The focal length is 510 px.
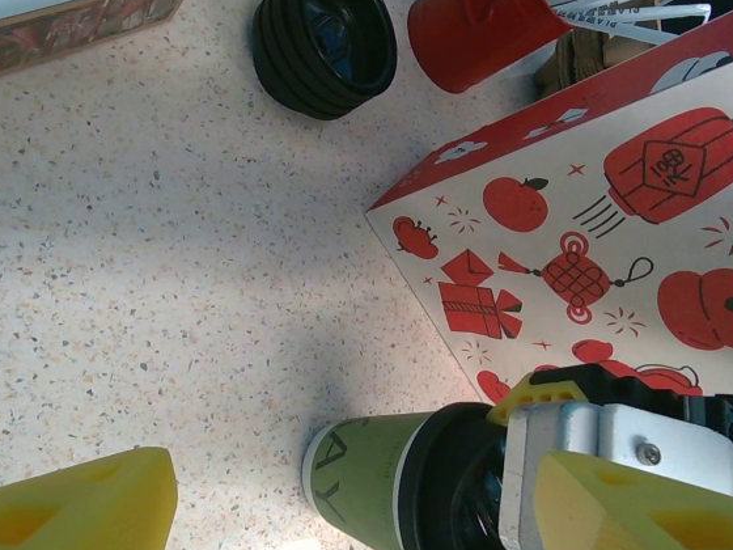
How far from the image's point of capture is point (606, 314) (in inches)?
12.28

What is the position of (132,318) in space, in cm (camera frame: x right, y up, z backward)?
(-12.1, -2.3, -25.7)

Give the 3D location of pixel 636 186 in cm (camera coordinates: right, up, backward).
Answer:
(13.6, 4.4, -26.2)

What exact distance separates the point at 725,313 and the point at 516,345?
0.13 m

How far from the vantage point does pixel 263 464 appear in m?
0.29

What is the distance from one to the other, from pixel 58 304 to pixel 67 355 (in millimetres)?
25

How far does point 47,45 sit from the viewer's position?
235 millimetres

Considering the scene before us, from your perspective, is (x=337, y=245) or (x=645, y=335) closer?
(x=645, y=335)

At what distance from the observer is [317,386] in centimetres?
32.4

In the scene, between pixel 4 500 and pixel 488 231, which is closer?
pixel 4 500

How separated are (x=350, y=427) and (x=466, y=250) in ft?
0.47

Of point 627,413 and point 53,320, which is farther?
point 53,320

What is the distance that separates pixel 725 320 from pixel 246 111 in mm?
301

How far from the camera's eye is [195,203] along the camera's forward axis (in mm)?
292

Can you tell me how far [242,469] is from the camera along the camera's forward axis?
28.1cm

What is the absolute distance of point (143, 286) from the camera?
0.26m

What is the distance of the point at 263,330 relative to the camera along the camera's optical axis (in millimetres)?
306

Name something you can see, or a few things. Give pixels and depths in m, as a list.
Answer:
- cup (380,493): 0.229 m
- printed bag (609,210): 0.277 m
